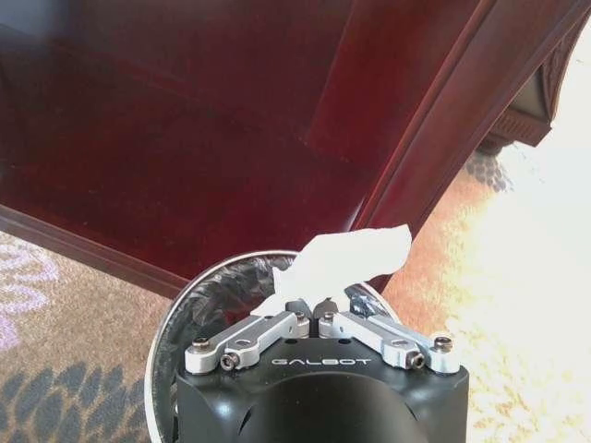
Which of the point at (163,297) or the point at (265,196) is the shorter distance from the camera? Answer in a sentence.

Looking at the point at (163,297) and the point at (265,196), the camera sits closer to the point at (163,297).

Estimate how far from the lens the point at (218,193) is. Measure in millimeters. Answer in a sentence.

The distance from the camera to the point at (218,193) is 679 mm.

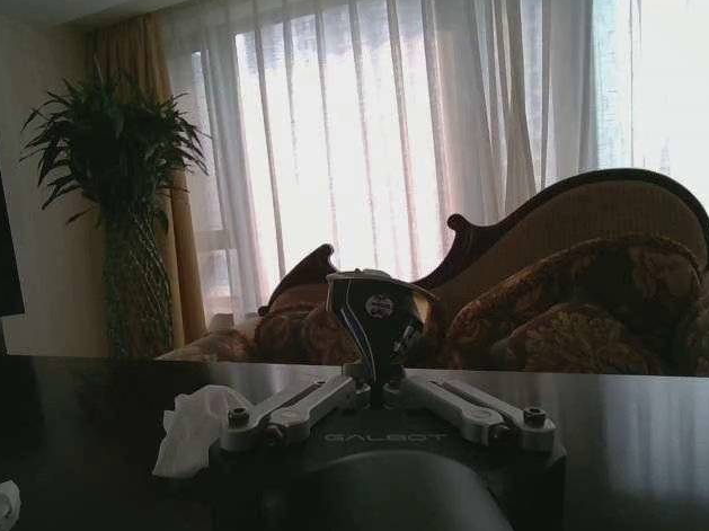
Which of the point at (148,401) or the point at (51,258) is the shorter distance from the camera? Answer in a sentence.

Looking at the point at (148,401) and the point at (51,258), the camera sits closer to the point at (148,401).

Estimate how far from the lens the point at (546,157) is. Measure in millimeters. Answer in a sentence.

The distance from the camera to the point at (546,157) is 2076 mm.

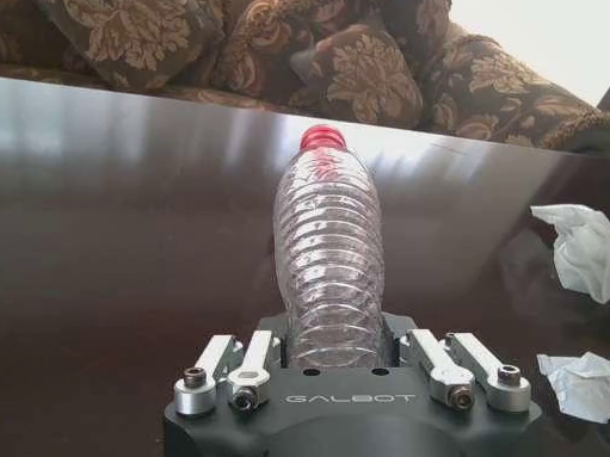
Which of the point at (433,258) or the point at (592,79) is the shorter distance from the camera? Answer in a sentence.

Looking at the point at (433,258) and the point at (592,79), the camera sits closer to the point at (433,258).

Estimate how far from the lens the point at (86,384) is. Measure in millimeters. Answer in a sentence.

The distance from the camera to the point at (86,384) is 208 mm.

